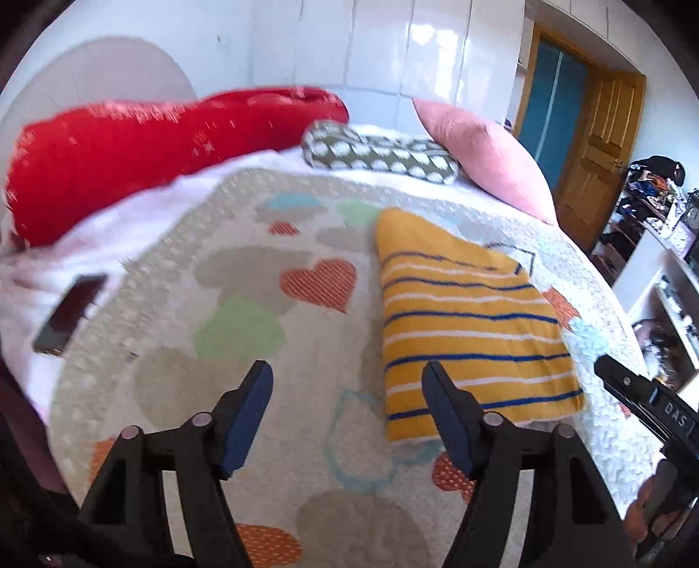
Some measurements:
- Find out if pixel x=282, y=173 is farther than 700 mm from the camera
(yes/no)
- no
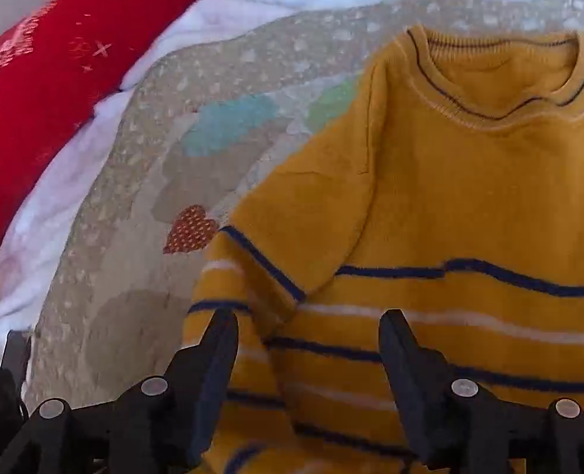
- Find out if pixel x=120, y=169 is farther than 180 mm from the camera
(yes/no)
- yes
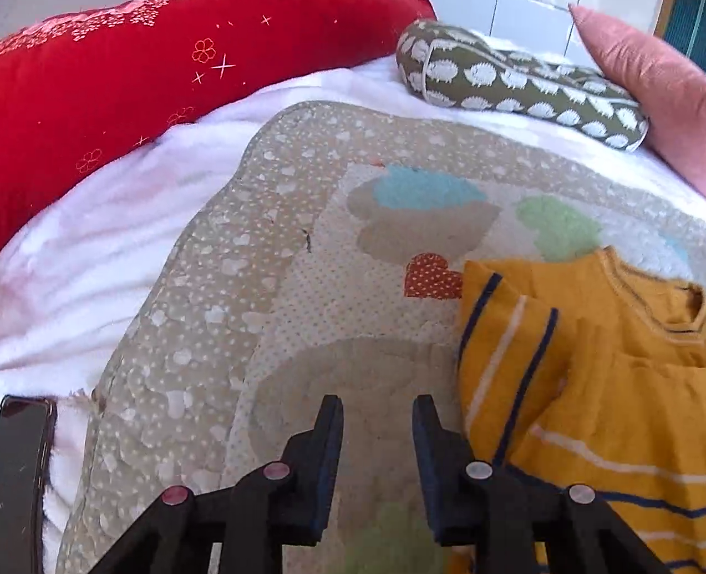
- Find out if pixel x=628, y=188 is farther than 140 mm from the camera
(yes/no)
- yes
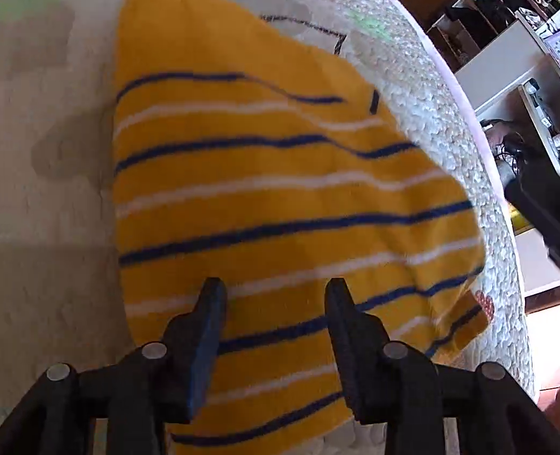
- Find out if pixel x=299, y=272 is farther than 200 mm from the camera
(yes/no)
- no
